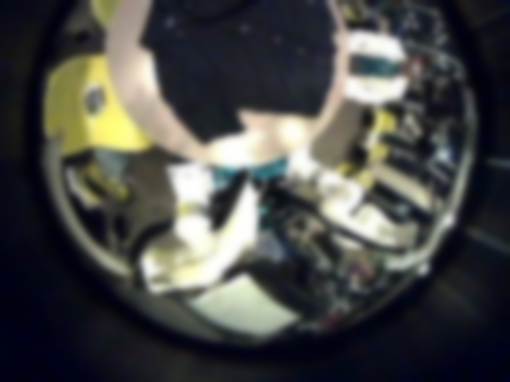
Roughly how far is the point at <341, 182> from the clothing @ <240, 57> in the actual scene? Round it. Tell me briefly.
Just about 19 in.
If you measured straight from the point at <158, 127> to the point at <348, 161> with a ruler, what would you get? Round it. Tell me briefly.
Best guess: 125 in.
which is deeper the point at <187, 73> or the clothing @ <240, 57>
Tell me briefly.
That would be the clothing @ <240, 57>.
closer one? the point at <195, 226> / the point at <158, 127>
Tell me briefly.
Going with the point at <195, 226>.
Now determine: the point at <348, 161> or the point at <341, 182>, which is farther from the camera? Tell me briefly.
The point at <348, 161> is the more distant one.
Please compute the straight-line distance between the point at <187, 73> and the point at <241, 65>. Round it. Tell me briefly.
That's roughly 5 in.
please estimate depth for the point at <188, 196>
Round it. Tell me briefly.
10 in.
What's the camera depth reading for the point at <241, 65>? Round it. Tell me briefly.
I'd say 10 in.
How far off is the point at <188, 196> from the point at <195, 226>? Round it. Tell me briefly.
Roughly 4 in.
